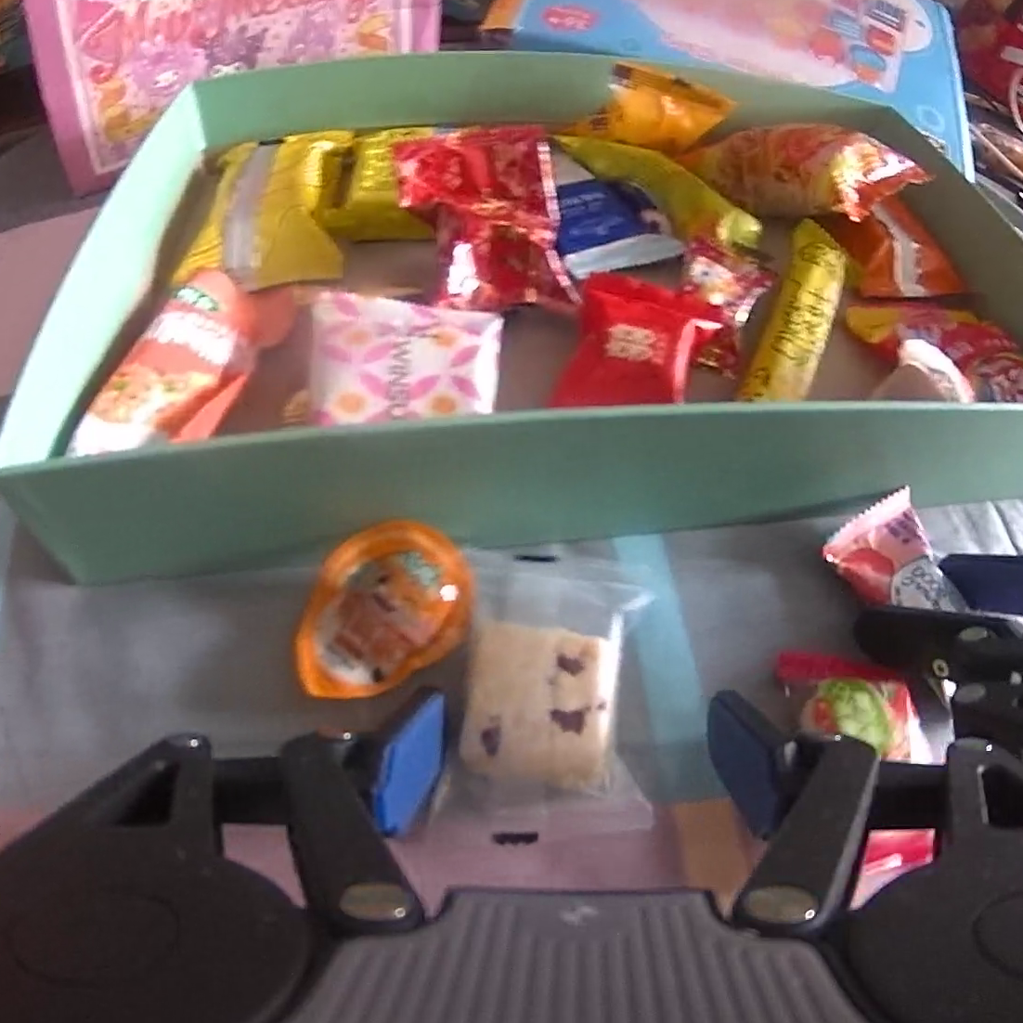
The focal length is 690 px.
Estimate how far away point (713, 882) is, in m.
0.152
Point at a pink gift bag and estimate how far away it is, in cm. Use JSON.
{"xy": [236, 33], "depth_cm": 24.3}
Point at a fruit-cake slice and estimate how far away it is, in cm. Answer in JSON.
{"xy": [547, 716], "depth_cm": 15.2}
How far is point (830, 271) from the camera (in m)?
0.247
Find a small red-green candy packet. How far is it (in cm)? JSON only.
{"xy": [848, 716], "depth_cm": 16.6}
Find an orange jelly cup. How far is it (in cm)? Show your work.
Location: (384, 623)
Edge pixels: (335, 548), (414, 672)
Size in pixels = √((414 − 335)² + (672 − 548)²) = 147 px
Actual size ≈ 3.7 cm
Depth = focal length × actual size ÷ size in pixels = 690 × 3.7 ÷ 147 = 17.4 cm
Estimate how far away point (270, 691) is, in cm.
16.2
